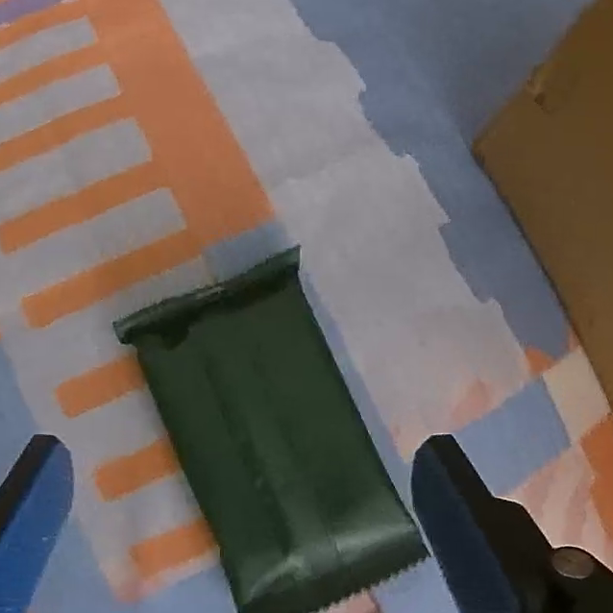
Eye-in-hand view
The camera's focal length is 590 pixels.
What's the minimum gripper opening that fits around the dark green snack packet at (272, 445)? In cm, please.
4.7 cm

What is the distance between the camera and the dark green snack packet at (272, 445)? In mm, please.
143 mm

